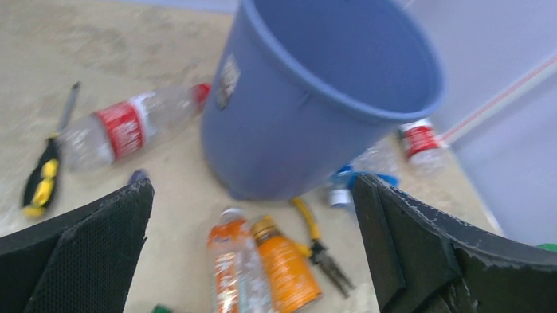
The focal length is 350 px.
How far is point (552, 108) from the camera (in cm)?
66.8
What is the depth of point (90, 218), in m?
0.095
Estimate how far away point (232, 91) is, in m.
0.365
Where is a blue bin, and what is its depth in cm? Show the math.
Pixel: (310, 37)
Endpoints: (202, 123), (394, 2)
Apparent span = sqrt((394 - 202)^2 + (123 - 2)^2) = 227 px
Actual span ≈ 29.4 cm
Depth = focal length * actual span / apparent span = 350 * 29.4 / 227 = 45.3 cm
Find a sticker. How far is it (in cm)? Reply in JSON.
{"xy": [230, 73], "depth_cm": 35.9}
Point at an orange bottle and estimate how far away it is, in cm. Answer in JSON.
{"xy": [293, 285], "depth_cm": 39.7}
